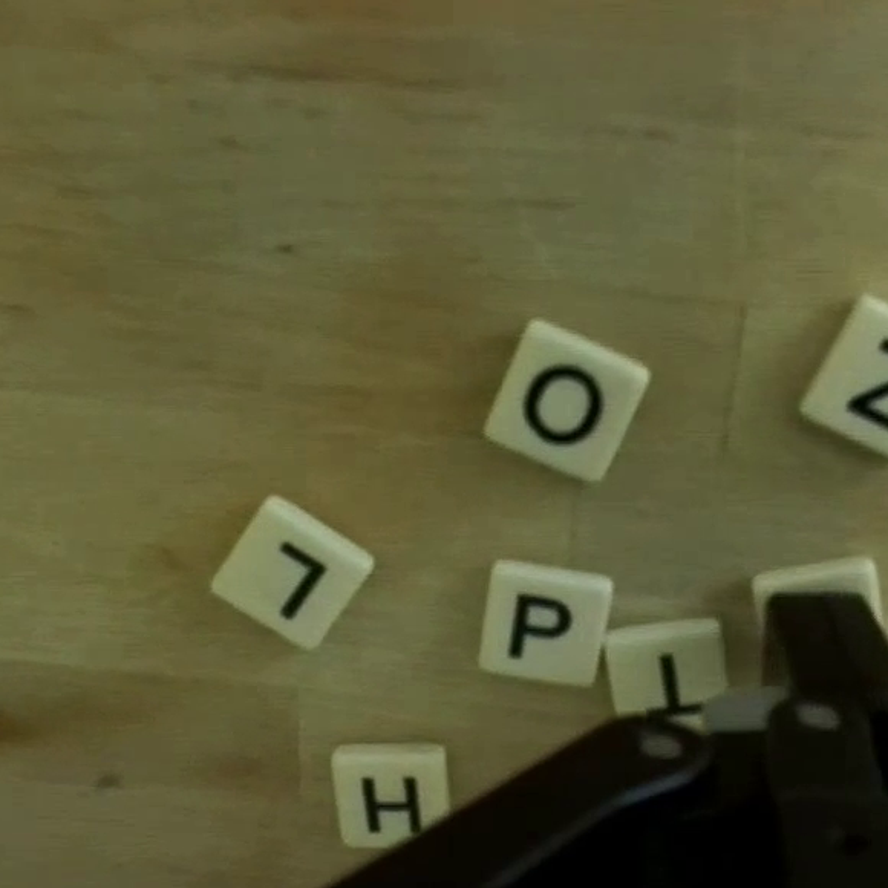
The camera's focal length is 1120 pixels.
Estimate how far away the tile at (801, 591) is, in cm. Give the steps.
True size ≈ 1.9 cm
Opposite edges: (752, 593), (879, 588)
Apparent size = √((879 − 752)² + (593 − 588)²) = 127 px
Distance = focal length × true size / apparent size = 1120 × 1.9 / 127 = 16.8 cm
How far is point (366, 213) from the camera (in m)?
0.153
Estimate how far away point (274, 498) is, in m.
0.168
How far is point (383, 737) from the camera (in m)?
0.187
